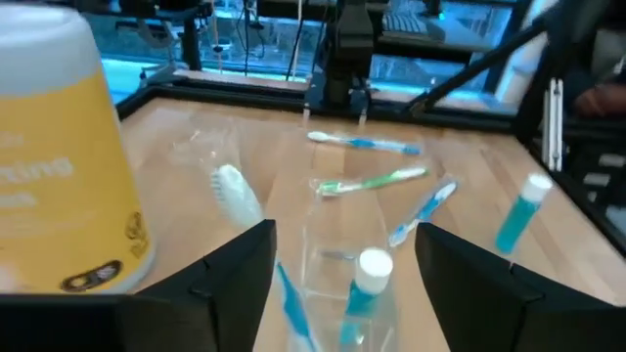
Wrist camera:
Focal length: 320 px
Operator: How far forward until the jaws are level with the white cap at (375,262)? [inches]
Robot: Estimated 3.2 in.
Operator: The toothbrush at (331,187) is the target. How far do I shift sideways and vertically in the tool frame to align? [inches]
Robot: To center the toothbrush at (331,187) on the tool axis, the gripper moves 0.4 in to the right and 4.0 in down.
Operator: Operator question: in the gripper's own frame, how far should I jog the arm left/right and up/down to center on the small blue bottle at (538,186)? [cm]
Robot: You'd move 21.0 cm to the right and 5.8 cm down.
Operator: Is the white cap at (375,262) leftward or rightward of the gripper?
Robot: Right, as far as I can tell.
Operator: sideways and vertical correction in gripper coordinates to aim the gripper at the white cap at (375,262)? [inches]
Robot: The sideways and vertical offset from the gripper's axis to the white cap at (375,262) is 1.1 in to the right and 2.7 in down.
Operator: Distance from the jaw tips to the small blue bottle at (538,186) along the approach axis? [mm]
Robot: Around 195 mm forward.
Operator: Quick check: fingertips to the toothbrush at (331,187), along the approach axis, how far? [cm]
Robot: It's 30.4 cm.
